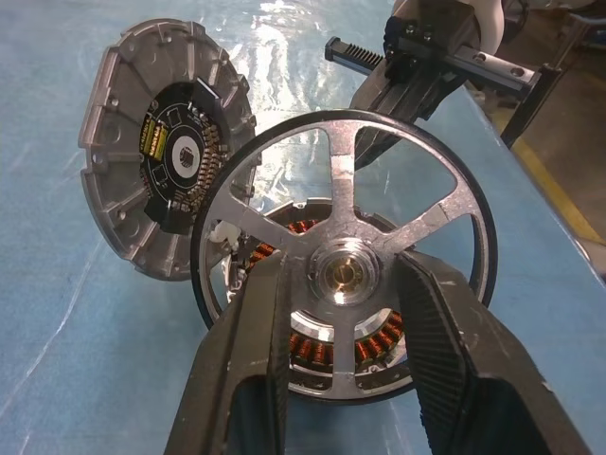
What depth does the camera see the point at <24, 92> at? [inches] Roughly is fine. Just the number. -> 11
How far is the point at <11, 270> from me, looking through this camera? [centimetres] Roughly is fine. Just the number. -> 18
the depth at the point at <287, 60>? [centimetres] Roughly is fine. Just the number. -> 38
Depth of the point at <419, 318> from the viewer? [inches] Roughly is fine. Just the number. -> 3
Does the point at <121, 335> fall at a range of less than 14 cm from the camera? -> Nope.
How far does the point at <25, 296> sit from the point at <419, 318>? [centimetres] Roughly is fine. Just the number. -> 19
